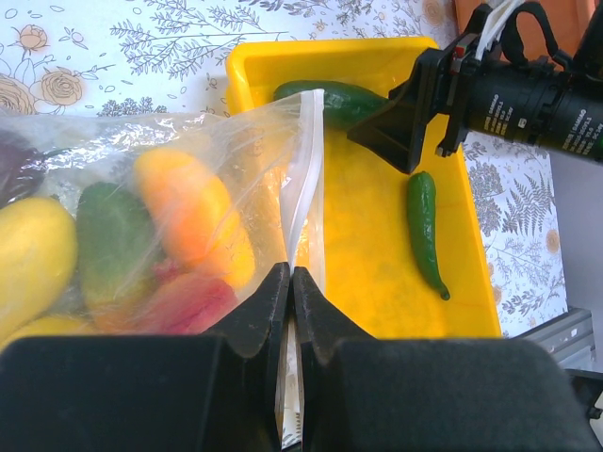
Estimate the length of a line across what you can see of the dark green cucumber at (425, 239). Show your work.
Physical size: about 13.7 cm
Endpoints: (417, 174), (432, 288)
Apparent size = sqrt((432 - 417)^2 + (288 - 174)^2) = 115 px
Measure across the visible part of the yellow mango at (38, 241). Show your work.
Physical size: about 7.4 cm
Endpoints: (38, 198), (38, 314)
Apparent size = 314 - 198 = 116 px
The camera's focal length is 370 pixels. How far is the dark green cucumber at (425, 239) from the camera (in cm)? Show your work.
Distance = focal length * physical size / apparent size = 370 * 13.7 / 115 = 44.1 cm
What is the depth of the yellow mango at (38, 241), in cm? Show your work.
Distance = focal length * physical size / apparent size = 370 * 7.4 / 116 = 23.6 cm
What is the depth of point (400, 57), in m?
0.40
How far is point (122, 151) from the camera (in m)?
0.29
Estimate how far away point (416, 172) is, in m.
0.43
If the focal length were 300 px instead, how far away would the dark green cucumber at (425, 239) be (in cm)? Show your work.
Distance = focal length * physical size / apparent size = 300 * 13.7 / 115 = 35.7 cm
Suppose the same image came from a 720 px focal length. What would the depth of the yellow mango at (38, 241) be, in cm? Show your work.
Distance = focal length * physical size / apparent size = 720 * 7.4 / 116 = 45.9 cm
